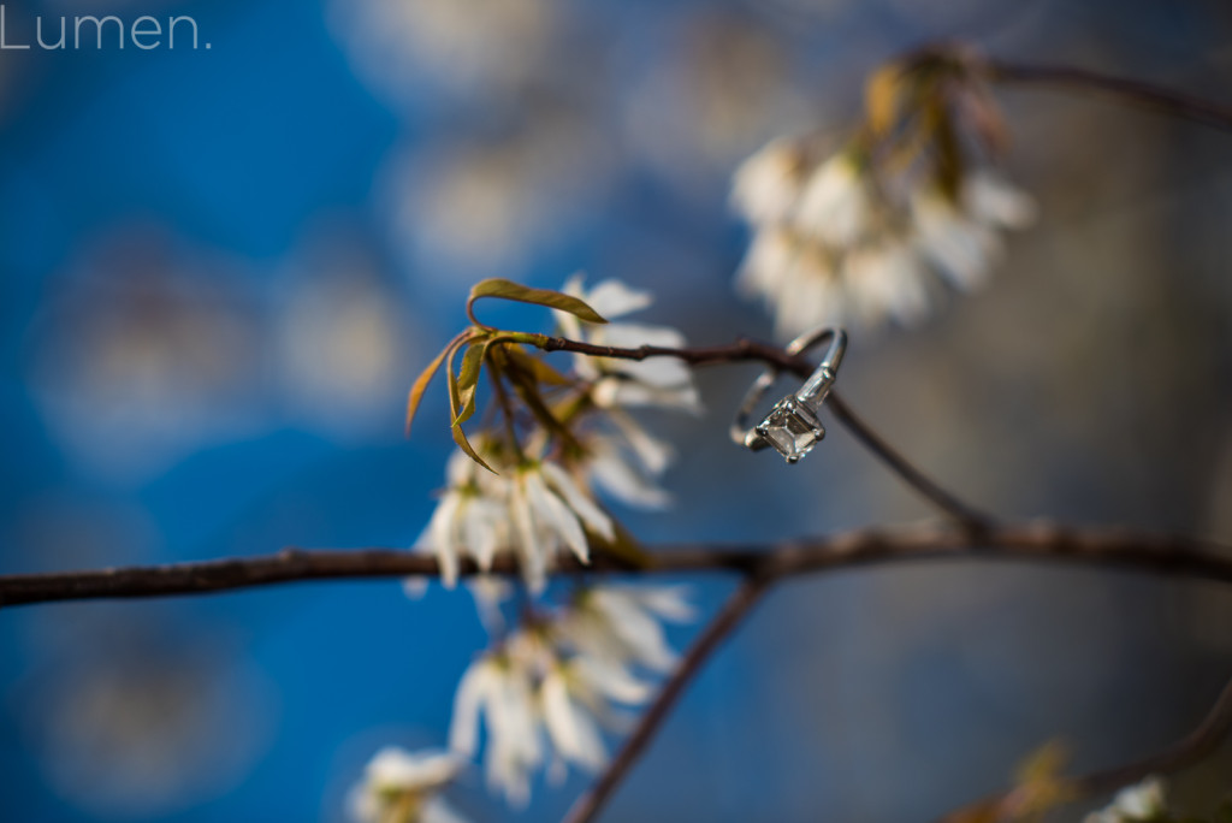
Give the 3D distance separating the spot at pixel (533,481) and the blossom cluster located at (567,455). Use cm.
1.4 cm.
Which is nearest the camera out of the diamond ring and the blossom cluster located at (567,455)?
The diamond ring.
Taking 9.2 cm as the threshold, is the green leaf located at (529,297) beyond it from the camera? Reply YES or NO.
YES.
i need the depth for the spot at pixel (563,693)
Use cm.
19.7 cm.
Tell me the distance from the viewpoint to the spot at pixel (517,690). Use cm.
19.8 cm.
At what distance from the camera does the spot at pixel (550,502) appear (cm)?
16.5 cm.
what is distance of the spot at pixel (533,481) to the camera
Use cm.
16.6 cm.
